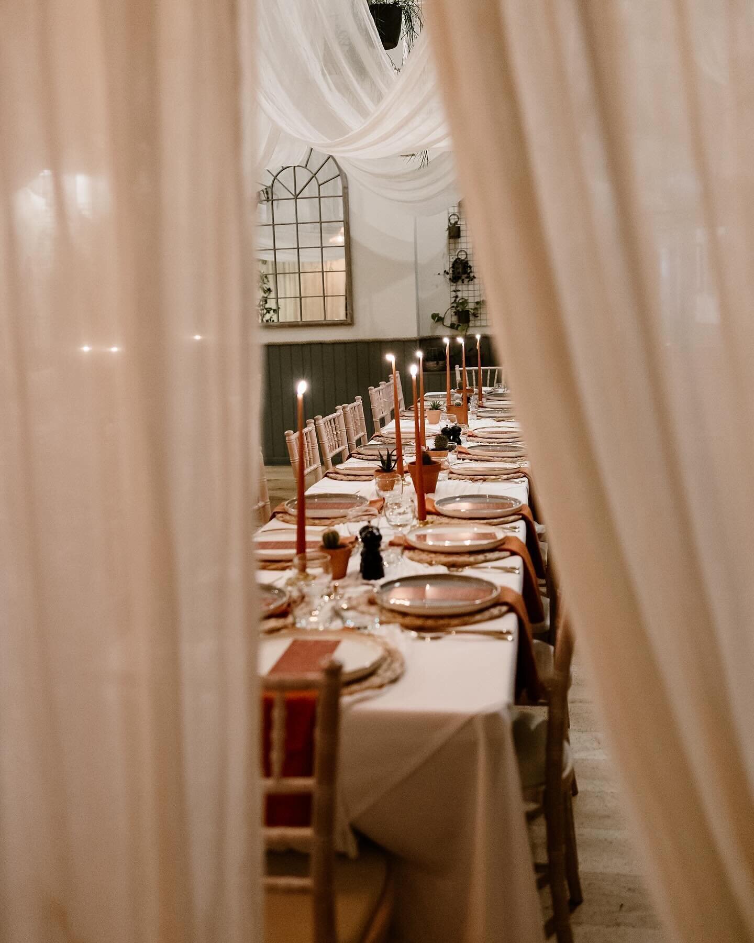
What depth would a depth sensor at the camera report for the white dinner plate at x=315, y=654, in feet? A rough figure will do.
The white dinner plate at x=315, y=654 sits about 9 feet away.
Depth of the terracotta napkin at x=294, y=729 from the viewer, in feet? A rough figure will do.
8 feet from the camera.
